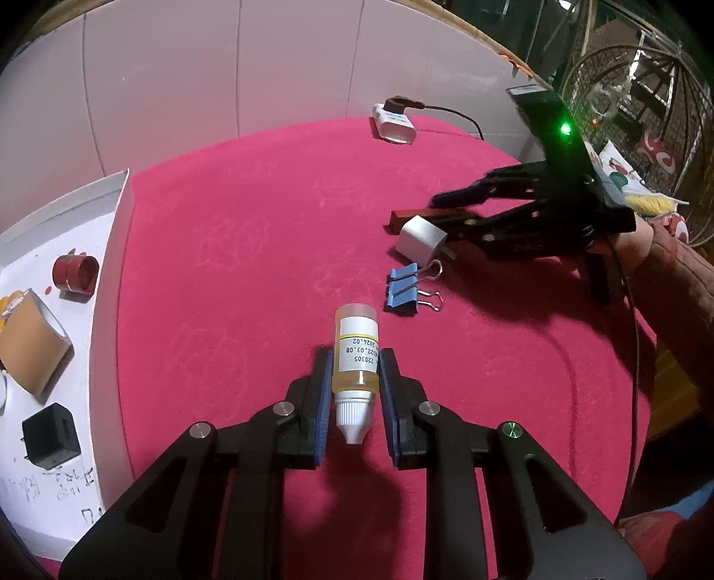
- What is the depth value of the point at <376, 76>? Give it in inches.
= 14.6
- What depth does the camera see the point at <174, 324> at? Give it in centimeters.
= 14.3
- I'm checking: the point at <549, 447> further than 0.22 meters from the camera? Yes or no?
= no
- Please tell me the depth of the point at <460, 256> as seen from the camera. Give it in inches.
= 8.6
